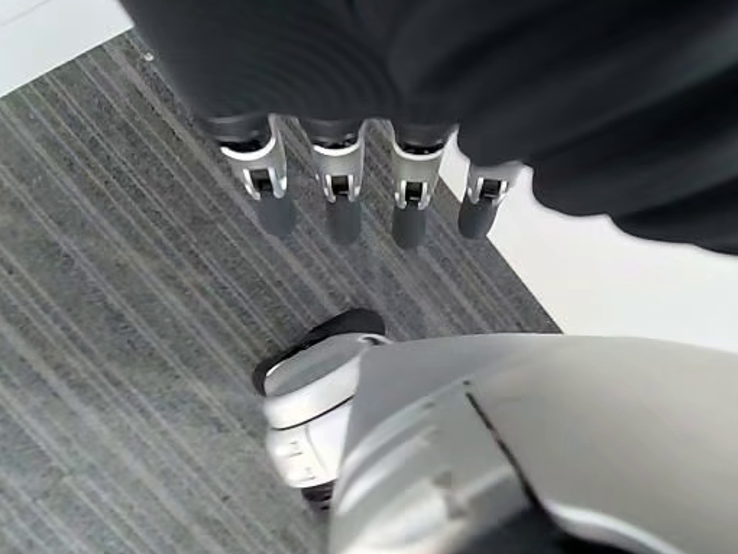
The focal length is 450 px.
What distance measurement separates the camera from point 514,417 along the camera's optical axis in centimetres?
9.0

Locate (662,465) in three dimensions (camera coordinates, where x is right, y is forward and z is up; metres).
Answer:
(0.052, 0.074, -0.033)

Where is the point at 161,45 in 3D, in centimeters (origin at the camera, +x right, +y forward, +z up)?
(-3.2, 7.8, 3.6)

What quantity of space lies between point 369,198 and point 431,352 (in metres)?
0.524

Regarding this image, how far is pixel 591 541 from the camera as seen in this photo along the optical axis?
0.224ft

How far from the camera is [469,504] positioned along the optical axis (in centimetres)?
7.7

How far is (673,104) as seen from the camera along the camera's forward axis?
0.062 m

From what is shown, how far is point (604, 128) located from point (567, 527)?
0.213 feet

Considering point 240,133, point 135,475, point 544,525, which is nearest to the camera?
point 544,525

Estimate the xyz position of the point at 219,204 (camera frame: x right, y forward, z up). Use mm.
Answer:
(-189, 611, 91)

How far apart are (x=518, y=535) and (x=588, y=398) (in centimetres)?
3.2

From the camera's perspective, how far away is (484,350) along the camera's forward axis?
12.0 cm

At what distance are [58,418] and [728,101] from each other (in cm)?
67.6

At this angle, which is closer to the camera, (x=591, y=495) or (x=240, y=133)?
(x=591, y=495)

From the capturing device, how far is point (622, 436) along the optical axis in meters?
0.080

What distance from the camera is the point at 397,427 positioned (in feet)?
0.328

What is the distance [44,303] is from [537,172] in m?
0.637

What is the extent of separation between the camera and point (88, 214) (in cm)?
58.6

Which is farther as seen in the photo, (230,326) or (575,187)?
(230,326)

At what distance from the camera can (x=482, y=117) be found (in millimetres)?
69

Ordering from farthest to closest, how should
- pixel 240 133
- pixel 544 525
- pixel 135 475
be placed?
1. pixel 135 475
2. pixel 240 133
3. pixel 544 525

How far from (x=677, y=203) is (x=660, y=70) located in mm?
34

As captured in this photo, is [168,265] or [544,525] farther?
[168,265]
